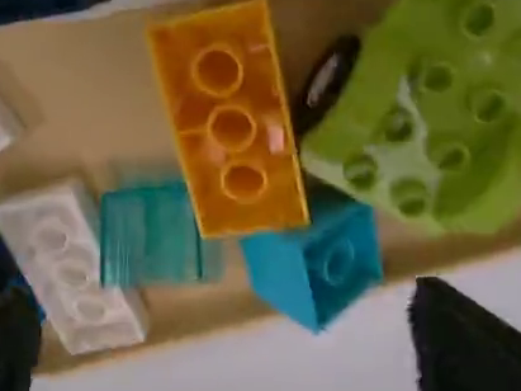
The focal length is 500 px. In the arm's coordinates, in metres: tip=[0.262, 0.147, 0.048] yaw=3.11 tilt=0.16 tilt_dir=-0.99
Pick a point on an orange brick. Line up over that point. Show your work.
Orange brick: pixel (232, 123)
Where the gripper would land: (241, 194)
Offset right in the picture: about -0.003 m
Offset up in the picture: about 0.021 m
Picture right, in the arm's axes = (cos(yaw), sin(yaw)) = (cos(3.11), sin(3.11)) = (-1.000, 0.032)
Picture up, in the arm's axes = (-sin(yaw), cos(yaw)) = (-0.032, -1.000)
Move = offset right * picture right + offset up * picture up = -0.003 * (-1.000, 0.032) + 0.021 * (-0.032, -1.000) = (0.002, -0.021) m
New position = tip + move = (0.262, 0.147) + (0.002, -0.021) = (0.264, 0.126) m
Distance to move = sqrt(0.002^2 + (-0.021)^2) = 0.021 m
Lined up already (within 0.02 m)? 0.021 >= 0.02, so no
